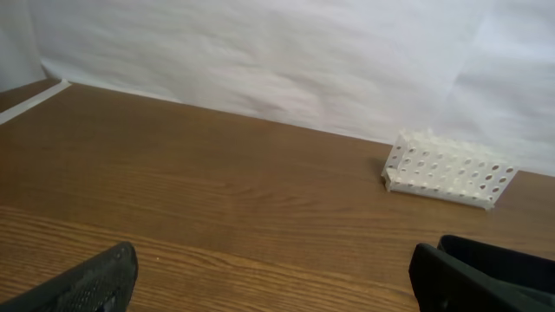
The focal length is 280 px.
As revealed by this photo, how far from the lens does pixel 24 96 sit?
1.832 feet

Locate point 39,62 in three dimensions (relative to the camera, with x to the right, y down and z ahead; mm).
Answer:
(-522, -212, 626)

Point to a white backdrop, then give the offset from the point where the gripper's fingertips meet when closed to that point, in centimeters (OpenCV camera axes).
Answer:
(259, 52), offset (-2.4, -24.6, 46.8)

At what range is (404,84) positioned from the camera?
0.57 metres

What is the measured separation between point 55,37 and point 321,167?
625mm

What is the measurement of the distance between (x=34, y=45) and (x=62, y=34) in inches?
2.93

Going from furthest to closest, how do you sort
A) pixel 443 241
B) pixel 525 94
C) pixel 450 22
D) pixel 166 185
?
1. pixel 525 94
2. pixel 450 22
3. pixel 166 185
4. pixel 443 241

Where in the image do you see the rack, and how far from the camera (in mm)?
(449, 169), 451 mm

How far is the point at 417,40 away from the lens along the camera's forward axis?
0.53m

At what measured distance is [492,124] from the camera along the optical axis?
0.59 m

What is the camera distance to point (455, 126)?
1.976ft

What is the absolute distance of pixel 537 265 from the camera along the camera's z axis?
0.33 metres

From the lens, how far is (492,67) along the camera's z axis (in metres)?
0.54

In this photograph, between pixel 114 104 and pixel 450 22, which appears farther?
pixel 114 104

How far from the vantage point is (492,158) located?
0.44 meters

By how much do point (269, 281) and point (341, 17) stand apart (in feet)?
1.54

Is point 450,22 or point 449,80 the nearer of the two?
point 450,22

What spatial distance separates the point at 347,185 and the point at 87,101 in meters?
0.55

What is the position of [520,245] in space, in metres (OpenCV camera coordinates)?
(0.359, 0.128, 0.401)
